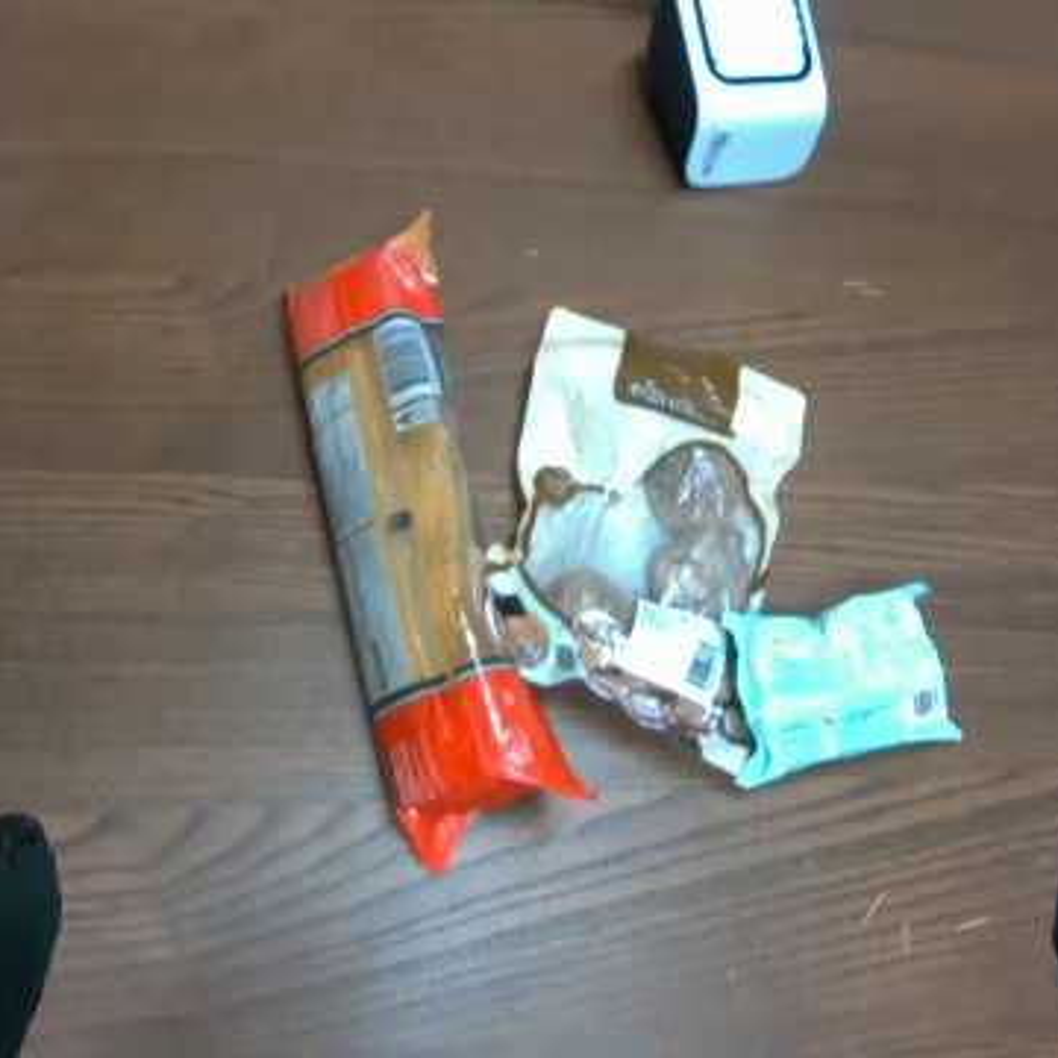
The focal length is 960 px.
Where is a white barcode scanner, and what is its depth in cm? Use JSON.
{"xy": [736, 74], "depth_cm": 56.1}
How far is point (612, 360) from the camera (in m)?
0.513
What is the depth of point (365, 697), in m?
0.438
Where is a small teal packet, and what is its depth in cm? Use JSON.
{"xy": [841, 686], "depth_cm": 45.5}
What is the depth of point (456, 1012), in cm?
39.4
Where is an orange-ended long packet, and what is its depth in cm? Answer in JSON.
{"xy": [462, 730], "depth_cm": 38.9}
